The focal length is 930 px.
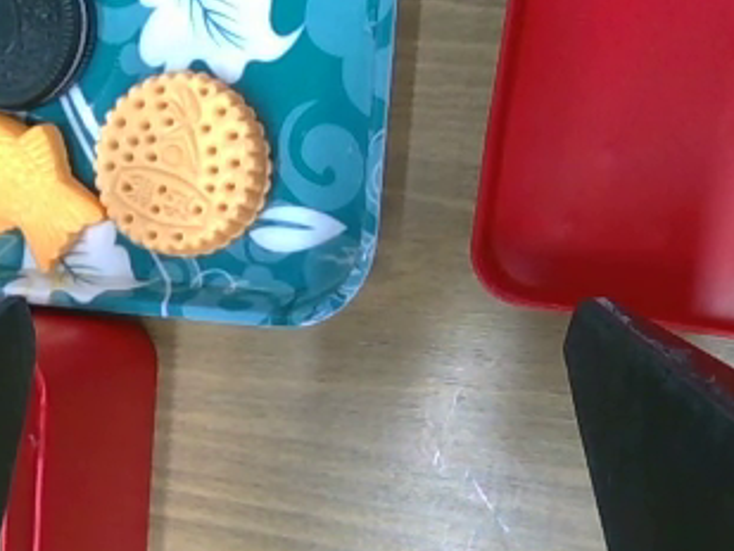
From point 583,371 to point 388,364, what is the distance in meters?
0.092

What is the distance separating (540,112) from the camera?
0.750 feet

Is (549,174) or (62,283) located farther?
(62,283)

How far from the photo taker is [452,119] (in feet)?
0.770

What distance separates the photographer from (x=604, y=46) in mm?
224

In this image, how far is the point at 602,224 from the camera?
226mm

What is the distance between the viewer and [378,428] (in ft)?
0.797

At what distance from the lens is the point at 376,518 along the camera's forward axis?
0.244m

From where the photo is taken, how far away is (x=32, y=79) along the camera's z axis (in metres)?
0.246

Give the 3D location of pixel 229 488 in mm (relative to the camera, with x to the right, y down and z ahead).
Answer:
(-39, 60, 255)

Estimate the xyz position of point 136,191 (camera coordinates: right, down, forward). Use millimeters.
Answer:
(-61, -22, 241)

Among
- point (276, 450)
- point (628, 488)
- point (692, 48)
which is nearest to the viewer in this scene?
point (628, 488)

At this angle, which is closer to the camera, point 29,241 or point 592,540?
point 592,540

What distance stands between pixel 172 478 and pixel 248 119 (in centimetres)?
10.4

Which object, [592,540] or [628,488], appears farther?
[592,540]

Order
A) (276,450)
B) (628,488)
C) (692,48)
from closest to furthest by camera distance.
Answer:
(628,488)
(692,48)
(276,450)

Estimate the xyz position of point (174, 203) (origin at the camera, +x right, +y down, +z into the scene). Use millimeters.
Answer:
(-50, -19, 238)

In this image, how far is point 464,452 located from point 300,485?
0.151ft

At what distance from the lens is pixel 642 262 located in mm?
224

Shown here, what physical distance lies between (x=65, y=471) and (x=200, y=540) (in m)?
0.057

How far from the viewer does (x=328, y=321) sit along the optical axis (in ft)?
0.805

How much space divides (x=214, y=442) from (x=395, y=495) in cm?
5.3

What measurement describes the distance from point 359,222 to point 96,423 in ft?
0.276
